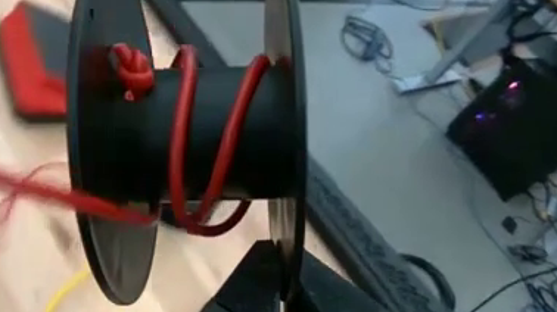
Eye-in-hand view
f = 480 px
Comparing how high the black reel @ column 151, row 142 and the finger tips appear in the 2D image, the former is higher.
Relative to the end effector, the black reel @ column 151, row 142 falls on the left.
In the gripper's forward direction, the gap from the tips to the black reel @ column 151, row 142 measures 7 millimetres.
